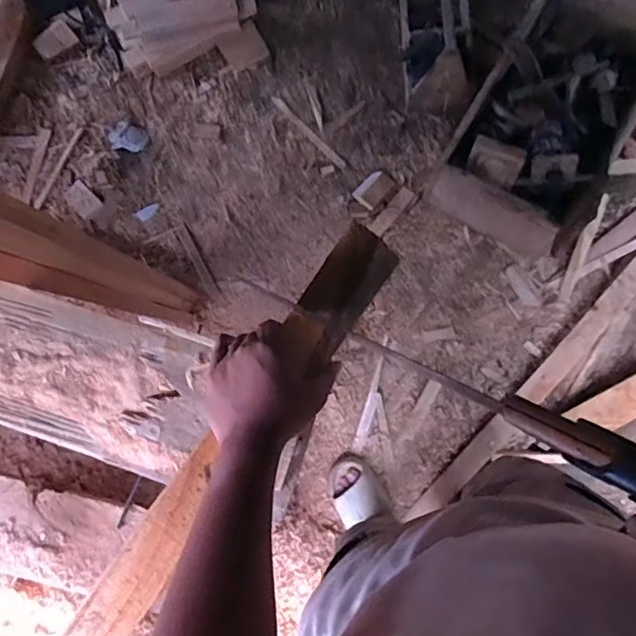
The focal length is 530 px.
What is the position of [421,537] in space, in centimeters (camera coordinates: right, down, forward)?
(10.4, 22.0, 53.4)

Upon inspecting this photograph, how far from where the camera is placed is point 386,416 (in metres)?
1.310

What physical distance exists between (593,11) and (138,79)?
1145 millimetres

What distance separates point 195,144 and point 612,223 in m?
1.098

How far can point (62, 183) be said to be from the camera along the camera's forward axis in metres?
1.356

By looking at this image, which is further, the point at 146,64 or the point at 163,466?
the point at 146,64

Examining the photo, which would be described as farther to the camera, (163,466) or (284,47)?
(284,47)

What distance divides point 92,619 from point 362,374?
2.857 ft

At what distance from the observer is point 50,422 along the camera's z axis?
60.3 centimetres

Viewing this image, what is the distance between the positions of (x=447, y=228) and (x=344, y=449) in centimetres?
62.1

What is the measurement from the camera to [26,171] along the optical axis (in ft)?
4.461

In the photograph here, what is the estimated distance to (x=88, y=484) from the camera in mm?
904

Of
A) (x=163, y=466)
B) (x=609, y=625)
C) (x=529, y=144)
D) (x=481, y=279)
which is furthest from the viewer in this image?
(x=481, y=279)

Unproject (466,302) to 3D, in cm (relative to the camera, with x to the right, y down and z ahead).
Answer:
(37.3, -3.9, 133.5)

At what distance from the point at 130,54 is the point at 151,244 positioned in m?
0.517

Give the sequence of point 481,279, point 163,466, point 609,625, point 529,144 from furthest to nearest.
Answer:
point 481,279, point 529,144, point 163,466, point 609,625

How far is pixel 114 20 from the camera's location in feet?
4.594

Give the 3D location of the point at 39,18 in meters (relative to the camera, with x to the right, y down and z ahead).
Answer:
(-0.733, -0.790, 1.400)

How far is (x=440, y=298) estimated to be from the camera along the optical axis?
1344 millimetres

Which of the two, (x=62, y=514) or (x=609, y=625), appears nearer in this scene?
(x=609, y=625)

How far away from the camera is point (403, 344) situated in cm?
131.8

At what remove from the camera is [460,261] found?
53.35 inches

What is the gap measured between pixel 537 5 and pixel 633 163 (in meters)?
0.452
